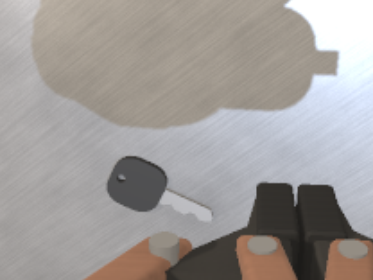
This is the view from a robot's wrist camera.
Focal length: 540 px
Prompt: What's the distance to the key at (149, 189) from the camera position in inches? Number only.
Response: 10.2

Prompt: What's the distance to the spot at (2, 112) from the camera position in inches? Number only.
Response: 10.1

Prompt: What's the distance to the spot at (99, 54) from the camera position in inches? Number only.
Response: 9.4

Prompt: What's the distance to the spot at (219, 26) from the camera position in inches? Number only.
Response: 8.8

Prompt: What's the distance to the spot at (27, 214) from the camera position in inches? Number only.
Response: 10.9

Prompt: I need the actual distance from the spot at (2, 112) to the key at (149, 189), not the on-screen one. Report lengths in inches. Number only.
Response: 2.9

